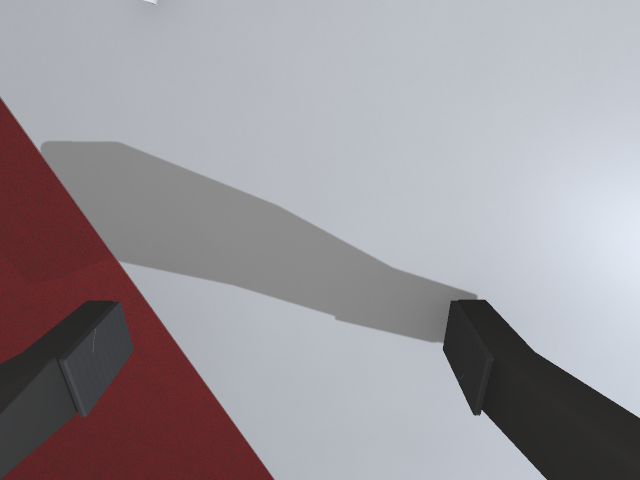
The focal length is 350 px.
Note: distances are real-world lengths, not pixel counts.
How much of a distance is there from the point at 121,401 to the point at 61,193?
0.663 m

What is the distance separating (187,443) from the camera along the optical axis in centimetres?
115.3

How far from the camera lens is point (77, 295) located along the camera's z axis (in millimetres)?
935

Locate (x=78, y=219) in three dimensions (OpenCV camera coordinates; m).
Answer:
(-0.585, -0.050, 0.848)

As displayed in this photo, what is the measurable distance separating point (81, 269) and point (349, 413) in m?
1.001

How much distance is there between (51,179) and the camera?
0.810 meters

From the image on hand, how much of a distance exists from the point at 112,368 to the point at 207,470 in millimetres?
1384

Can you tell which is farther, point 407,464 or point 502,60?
point 407,464

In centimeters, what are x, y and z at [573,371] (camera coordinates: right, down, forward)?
(8.0, 4.2, 11.1)

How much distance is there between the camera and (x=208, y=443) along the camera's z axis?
3.776 feet

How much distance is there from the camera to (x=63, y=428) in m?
1.139

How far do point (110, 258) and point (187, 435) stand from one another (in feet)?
2.123

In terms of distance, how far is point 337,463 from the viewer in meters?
0.131

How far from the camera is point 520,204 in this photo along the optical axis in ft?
0.295

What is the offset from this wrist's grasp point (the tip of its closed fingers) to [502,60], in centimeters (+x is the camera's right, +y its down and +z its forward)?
(5.0, -6.5, -2.6)

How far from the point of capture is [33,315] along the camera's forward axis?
0.964 m

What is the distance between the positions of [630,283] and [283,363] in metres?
0.103

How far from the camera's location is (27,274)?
2.994 ft

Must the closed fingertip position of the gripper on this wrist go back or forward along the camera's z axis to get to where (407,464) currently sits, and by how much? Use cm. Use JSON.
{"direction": "forward", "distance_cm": 2.7}

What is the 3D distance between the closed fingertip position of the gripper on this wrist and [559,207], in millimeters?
80

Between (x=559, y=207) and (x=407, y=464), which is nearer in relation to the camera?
(x=559, y=207)

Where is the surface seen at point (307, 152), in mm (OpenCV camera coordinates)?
(-3, -21, 86)

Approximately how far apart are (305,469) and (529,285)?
0.340 feet
